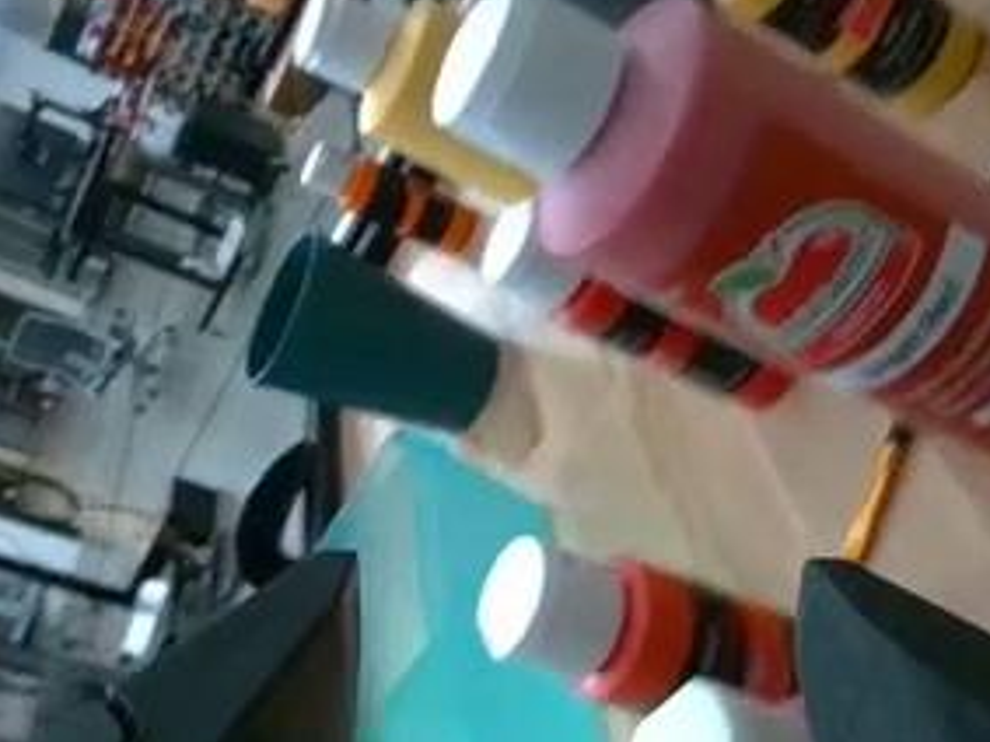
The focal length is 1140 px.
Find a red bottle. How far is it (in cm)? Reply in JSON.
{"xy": [743, 197], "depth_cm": 18.5}
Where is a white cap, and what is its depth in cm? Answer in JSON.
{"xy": [533, 61], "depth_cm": 18.1}
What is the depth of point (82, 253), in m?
4.568
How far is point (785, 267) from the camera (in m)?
0.191
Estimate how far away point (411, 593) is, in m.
0.483
